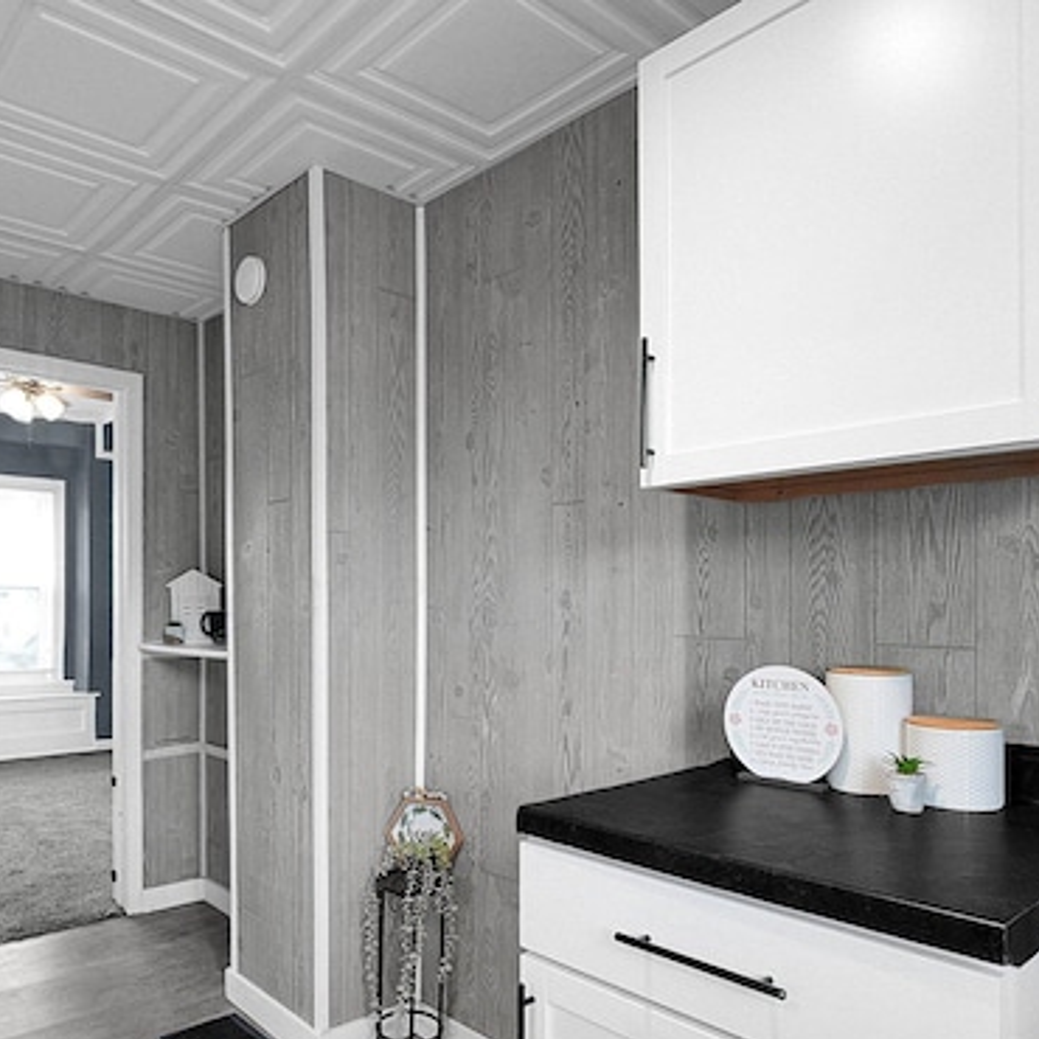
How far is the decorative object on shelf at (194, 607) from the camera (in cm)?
375.4
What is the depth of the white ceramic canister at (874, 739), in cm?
149.5
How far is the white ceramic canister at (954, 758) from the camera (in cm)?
136.7
